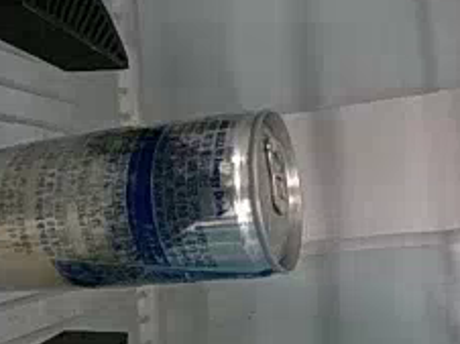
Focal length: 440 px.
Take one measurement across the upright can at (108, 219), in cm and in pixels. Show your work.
Real size ~ 4.9 cm
Edges: (100, 130), (115, 286)
Apparent size = sqrt((115 - 100)**2 + (286 - 130)**2) = 157 px
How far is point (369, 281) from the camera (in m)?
0.30
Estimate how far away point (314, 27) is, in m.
0.30
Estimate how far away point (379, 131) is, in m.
0.27
